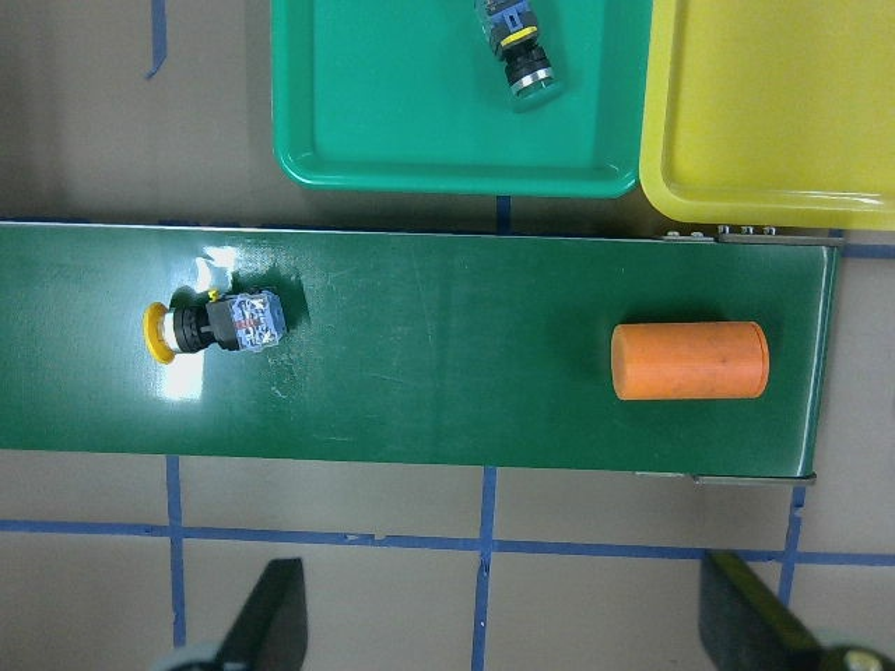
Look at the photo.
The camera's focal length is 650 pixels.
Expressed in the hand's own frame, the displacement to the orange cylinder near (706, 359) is 0.139 m right, 0.018 m up and 0.228 m forward.
